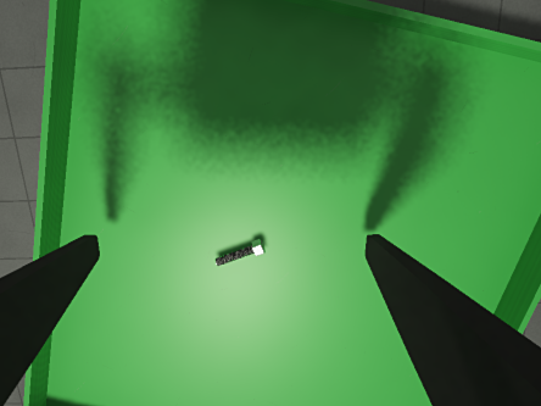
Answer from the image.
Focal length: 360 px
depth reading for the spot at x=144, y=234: 160 millimetres
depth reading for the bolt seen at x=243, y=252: 157 millimetres
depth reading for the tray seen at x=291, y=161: 150 millimetres
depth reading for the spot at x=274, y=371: 181 millimetres
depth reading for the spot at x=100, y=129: 147 millimetres
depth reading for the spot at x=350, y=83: 141 millimetres
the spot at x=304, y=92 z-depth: 142 millimetres
